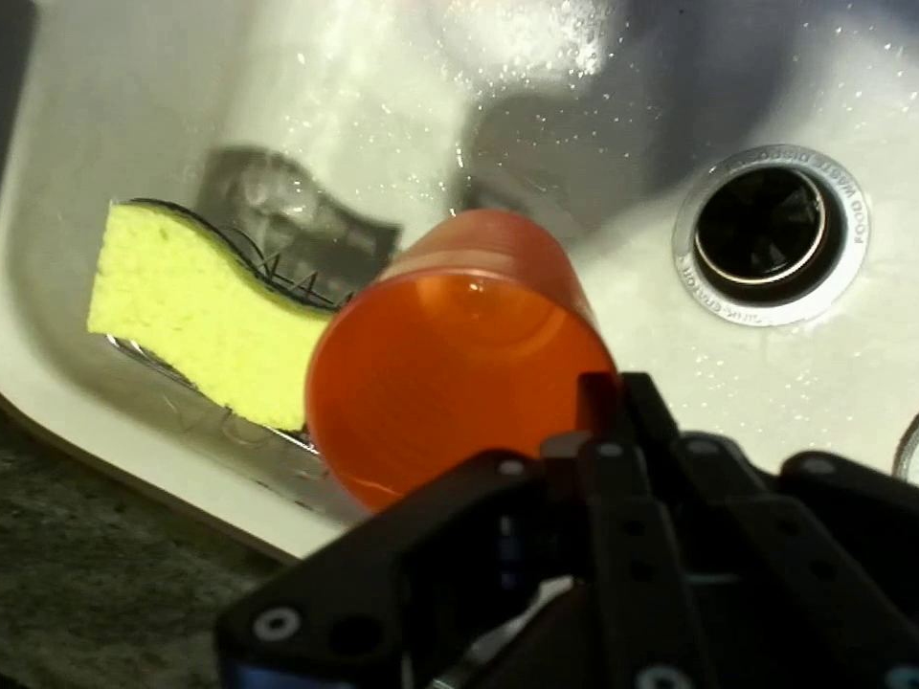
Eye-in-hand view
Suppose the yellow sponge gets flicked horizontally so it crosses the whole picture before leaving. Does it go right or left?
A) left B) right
B)
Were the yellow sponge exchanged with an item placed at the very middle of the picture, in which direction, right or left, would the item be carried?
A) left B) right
A)
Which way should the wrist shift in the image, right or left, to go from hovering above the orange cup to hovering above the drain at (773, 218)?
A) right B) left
A)
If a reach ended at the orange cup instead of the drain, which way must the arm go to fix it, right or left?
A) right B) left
A)
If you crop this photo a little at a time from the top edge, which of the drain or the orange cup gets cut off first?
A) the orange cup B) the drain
B)
